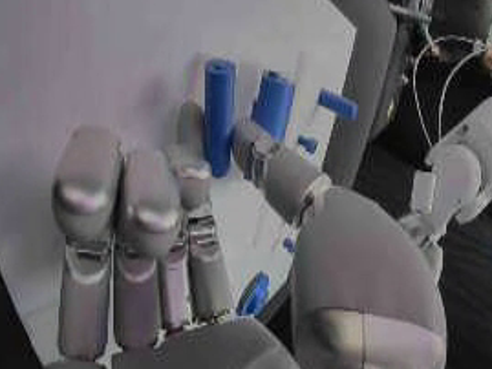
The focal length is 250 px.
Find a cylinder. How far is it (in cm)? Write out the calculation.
Pixel: (275, 101)
Opposite edges: (256, 100), (291, 110)
Span in the image = sqrt((291 - 256)**2 + (110 - 100)**2) = 36 px
Actual span ~ 2.4 cm
Depth = focal length * actual span / span in the image = 250 * 2.4 / 36 = 16.7 cm
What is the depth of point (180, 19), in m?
0.111
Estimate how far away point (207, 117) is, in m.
0.128
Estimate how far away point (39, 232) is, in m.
0.094
